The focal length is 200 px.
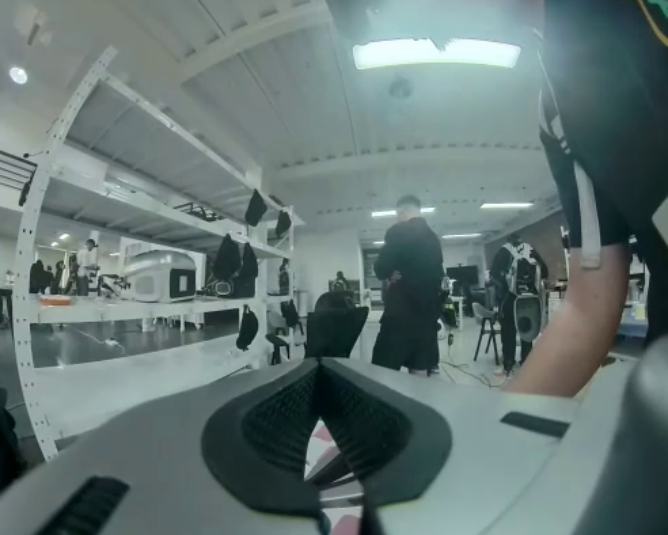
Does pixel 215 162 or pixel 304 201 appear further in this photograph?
pixel 304 201

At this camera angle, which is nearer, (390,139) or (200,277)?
(390,139)

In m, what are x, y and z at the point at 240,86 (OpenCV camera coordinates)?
(-0.818, -1.693, 1.393)

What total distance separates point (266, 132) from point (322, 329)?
229.7 centimetres

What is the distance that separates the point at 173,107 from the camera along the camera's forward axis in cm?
117.6

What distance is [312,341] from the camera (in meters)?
1.21

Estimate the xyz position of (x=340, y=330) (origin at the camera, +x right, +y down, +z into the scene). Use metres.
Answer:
(0.043, 0.403, 1.284)

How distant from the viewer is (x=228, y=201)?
5.289 feet

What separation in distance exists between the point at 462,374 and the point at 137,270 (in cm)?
337.0

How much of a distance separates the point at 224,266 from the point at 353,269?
4.55 metres

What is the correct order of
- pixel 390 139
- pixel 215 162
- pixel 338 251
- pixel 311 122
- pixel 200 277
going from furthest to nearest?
pixel 338 251 > pixel 200 277 > pixel 390 139 > pixel 311 122 > pixel 215 162

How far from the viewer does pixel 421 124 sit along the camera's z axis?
6.833 ft

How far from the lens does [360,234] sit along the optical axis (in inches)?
223.17

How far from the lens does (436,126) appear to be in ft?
6.89

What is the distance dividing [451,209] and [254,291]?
4.92 meters

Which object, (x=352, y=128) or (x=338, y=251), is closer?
(x=352, y=128)

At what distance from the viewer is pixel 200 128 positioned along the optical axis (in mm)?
1514

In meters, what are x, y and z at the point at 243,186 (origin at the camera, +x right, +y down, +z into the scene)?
(-0.654, -0.597, 1.349)

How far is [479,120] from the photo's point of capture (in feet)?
6.20

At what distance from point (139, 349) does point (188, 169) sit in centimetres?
264.4

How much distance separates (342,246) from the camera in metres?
5.50

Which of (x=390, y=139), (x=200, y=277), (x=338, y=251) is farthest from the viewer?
(x=338, y=251)

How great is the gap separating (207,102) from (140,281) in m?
1.79
